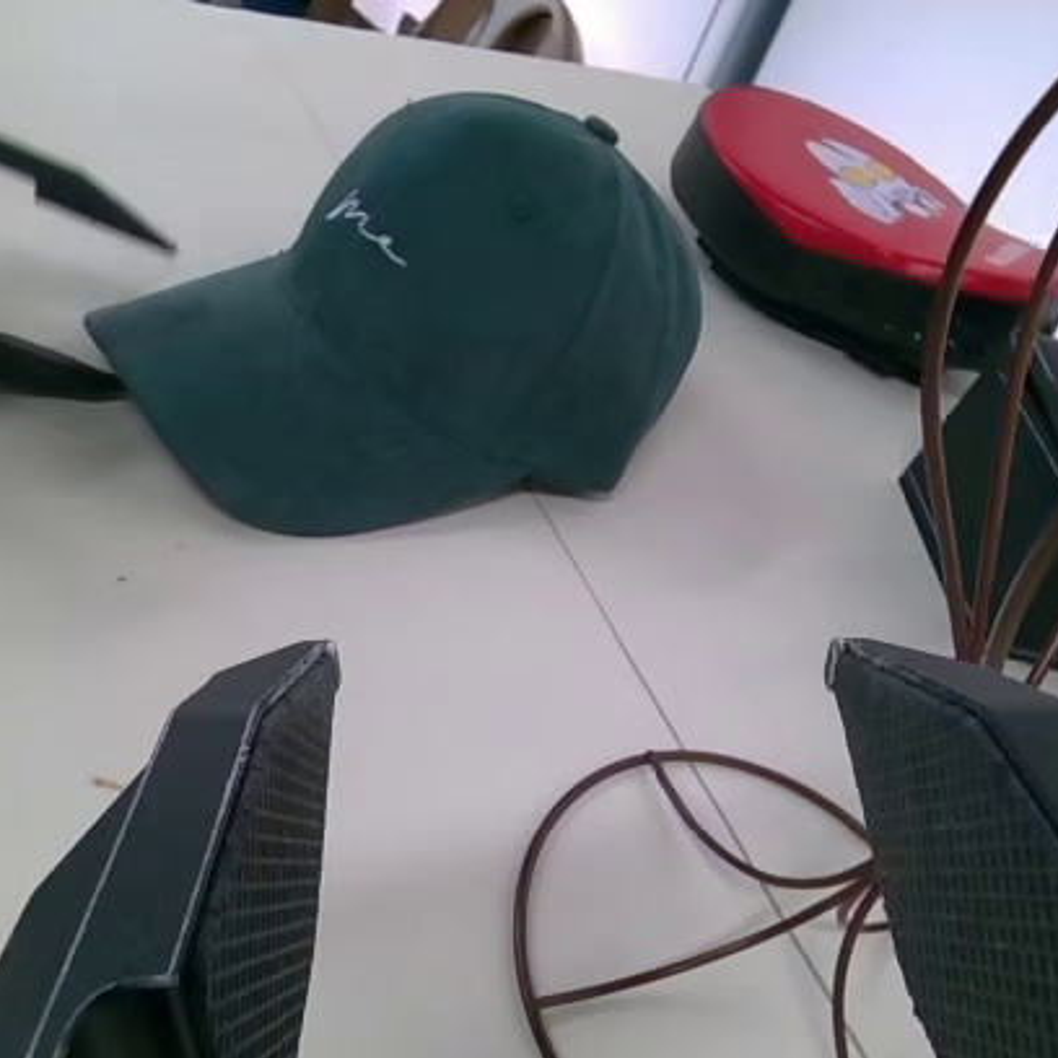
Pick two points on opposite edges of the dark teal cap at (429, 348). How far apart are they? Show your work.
Physical span: about 13.7 cm
Edges: (325, 191), (518, 483)
Apparent span = sqrt((518 - 325)^2 + (483 - 191)^2) = 350 px
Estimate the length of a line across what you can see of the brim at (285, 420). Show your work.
Physical span: about 6.9 cm
Edges: (216, 499), (339, 359)
Apparent span = sqrt((339 - 216)^2 + (499 - 359)^2) = 186 px
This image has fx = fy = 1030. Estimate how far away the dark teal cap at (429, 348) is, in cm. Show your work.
Distance = focal length * physical span / apparent span = 1030 * 13.7 / 350 = 40.3 cm
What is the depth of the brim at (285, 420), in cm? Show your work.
Distance = focal length * physical span / apparent span = 1030 * 6.9 / 186 = 38.2 cm
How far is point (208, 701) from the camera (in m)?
0.080
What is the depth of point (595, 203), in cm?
39.1
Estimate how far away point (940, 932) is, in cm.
8.0
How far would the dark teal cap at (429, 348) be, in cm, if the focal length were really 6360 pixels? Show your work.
Distance = focal length * physical span / apparent span = 6360 * 13.7 / 350 = 248.9 cm
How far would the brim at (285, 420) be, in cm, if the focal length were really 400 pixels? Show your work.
Distance = focal length * physical span / apparent span = 400 * 6.9 / 186 = 14.8 cm
